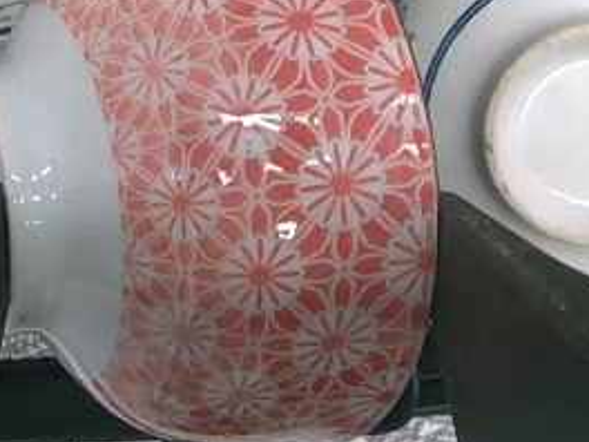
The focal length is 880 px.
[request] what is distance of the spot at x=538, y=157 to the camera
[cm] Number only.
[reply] 19.1
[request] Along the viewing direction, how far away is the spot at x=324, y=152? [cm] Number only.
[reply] 13.0
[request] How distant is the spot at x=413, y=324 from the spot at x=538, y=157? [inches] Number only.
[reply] 2.7
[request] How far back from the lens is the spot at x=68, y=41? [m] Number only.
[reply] 0.137
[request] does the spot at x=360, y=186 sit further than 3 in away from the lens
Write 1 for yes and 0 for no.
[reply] 1
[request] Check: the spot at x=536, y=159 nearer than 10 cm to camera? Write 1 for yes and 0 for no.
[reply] 0
